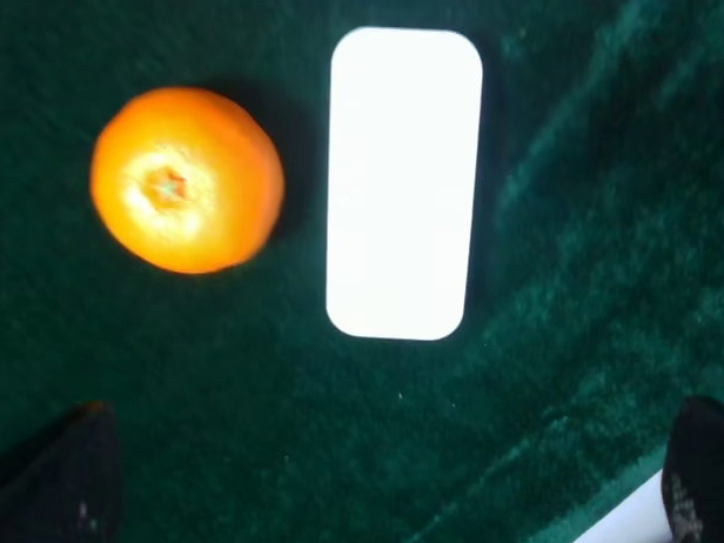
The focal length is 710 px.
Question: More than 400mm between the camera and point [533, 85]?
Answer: no

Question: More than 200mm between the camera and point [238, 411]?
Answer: yes

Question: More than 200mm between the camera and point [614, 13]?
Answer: yes

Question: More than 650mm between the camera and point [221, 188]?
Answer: no

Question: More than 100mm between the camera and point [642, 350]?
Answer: yes

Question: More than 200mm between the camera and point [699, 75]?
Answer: yes

